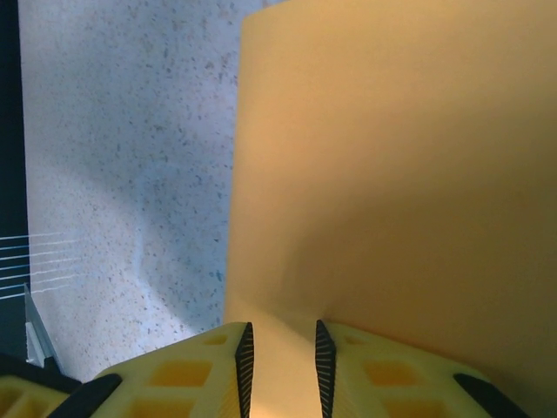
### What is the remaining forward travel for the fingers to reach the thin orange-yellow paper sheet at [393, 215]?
0.4 inches

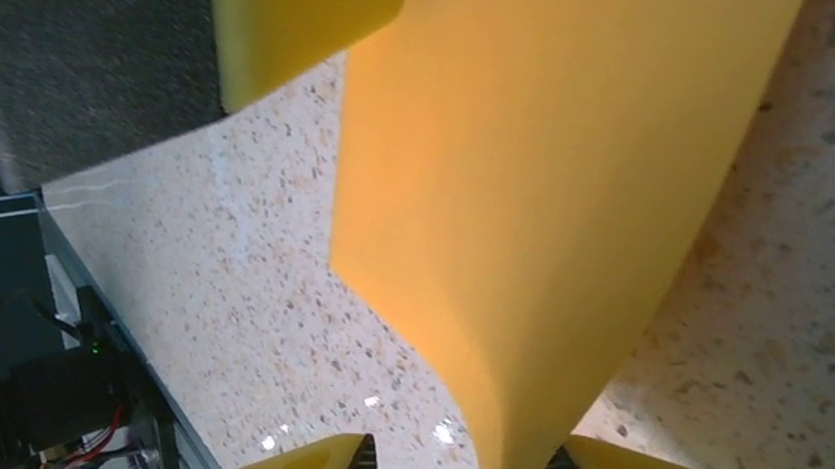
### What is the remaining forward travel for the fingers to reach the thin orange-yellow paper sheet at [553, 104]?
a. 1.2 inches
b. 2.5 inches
a

